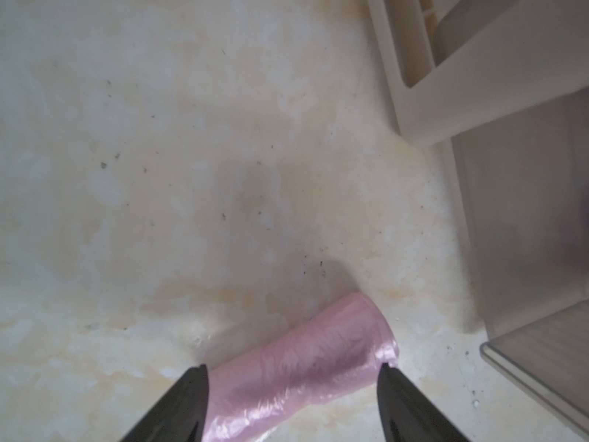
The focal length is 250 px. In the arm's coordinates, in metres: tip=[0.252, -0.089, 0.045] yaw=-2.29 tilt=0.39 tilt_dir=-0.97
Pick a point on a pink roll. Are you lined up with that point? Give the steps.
Pink roll: pixel (309, 356)
Spot straight below the gripper: (281, 347)
Gap right in the image ≈ 0.012 m
Gap up in the image ≈ -0.002 m
Image right, in the arm's axes = (cos(yaw), sin(yaw)) = (cos(-2.29), sin(-2.29)) = (-0.659, -0.752)
Image up, in the arm's axes = (-sin(yaw), cos(yaw)) = (0.752, -0.659)
Move = gap right * image right + gap up * image up = 0.012 * (-0.659, -0.752) + (-0.002) * (0.752, -0.659) = (-0.009, -0.008) m
Target = tip + move = (0.252, -0.089) + (-0.009, -0.008) = (0.243, -0.097) m
Length of the move = sqrt((-0.009)^2 + (-0.008)^2) = 0.012 m
Lined up (within 0.02 m)? 0.012 < 0.02, so yes
